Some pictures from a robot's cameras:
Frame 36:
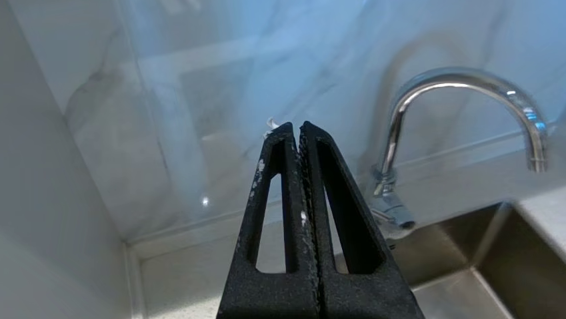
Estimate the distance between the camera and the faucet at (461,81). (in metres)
I'd estimate 0.511 meters.
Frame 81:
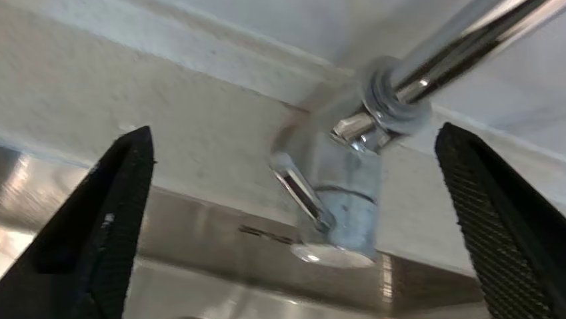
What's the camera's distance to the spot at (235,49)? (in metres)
0.288 meters or so.
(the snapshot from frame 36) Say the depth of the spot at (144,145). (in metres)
The camera is 0.561 meters from the spot at (144,145).
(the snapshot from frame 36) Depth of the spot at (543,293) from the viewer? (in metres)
Depth: 0.773 meters.
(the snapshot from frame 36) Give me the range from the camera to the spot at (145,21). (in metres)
The depth is 0.447 meters.
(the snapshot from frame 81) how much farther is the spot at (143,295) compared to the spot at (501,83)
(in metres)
I'd say 0.145 meters.
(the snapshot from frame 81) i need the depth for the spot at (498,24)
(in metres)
Roughly 0.135 meters from the viewpoint.
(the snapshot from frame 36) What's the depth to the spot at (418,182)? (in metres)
Somewhere near 0.822 meters.
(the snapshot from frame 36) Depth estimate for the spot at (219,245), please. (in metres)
0.732 meters or so.
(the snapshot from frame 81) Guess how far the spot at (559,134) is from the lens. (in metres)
About 0.354 meters from the camera.
